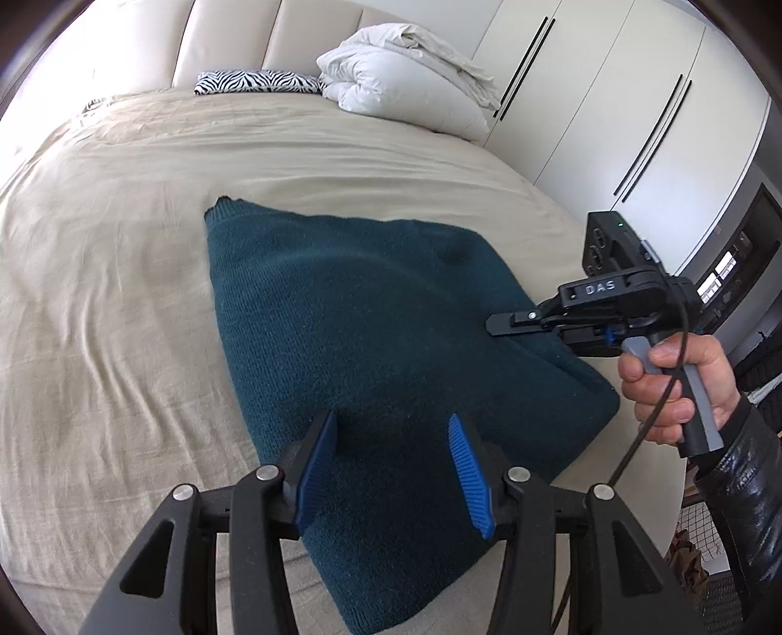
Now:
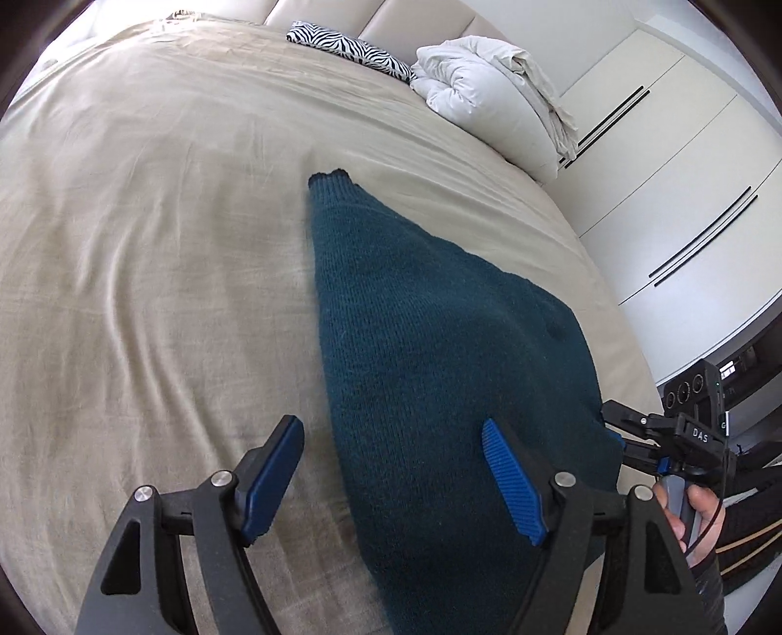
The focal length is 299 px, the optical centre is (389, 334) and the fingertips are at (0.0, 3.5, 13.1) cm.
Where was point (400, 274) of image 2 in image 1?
[263, 252]
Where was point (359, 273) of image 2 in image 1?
[232, 262]
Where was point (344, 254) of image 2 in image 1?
[222, 254]
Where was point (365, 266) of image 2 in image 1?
[237, 256]
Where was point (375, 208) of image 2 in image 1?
[249, 213]
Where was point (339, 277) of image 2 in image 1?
[219, 270]
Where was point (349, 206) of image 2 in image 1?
[226, 221]
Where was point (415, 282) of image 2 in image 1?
[276, 253]
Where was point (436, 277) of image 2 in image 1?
[297, 245]
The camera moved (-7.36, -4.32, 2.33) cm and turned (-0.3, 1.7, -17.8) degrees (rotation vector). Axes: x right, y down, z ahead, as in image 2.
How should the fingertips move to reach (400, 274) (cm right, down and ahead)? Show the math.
Same point in image 1: (263, 252)
Lens distortion: small
With the camera's turn undone = (263, 252) rotated by (0.3, -1.7, 17.8) degrees = (284, 213)
Shift in x = 284 - 400 = -116 px
Pixels from centre = 284 - 389 = -105 px
Depth = (focal length * move right - pixels from centre * move ahead) / shift = (299 * (-7.36) - (-105) * 2.33) / (-116) = (-2200.64 - (-244.65)) / (-116) = -1955.99 / (-116) = 16.9 cm
Right of the camera = (x - centre x) * depth / focal length = (400 - 389) * 16.9 / 299 = 0.6 cm
Down from the camera = (y - centre y) * depth / focal length = (274 - 334) * 16.9 / 299 = -3.4 cm
From the fingertips = (right, down, depth) - fingertips = (0.6, -3.4, 16.9) - (0.0, 3.5, 13.1) = (0.6, -6.9, 3.8) cm
Between the fingers? no
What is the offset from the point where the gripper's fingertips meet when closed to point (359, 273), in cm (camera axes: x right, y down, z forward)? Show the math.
Same point in image 1: (232, 262)
Lens distortion: too large to triangulate
Estimated depth ≈ 15.7 cm
Right of the camera = (x - centre x) * depth / focal length = (359 - 389) * 15.7 / 299 = -1.6 cm
Down from the camera = (y - centre y) * depth / focal length = (273 - 334) * 15.7 / 299 = -3.2 cm
From the fingertips = (right, down, depth) - fingertips = (-1.6, -3.2, 15.7) - (0.0, 3.5, 13.1) = (-1.6, -6.7, 2.6) cm
Between the fingers? no
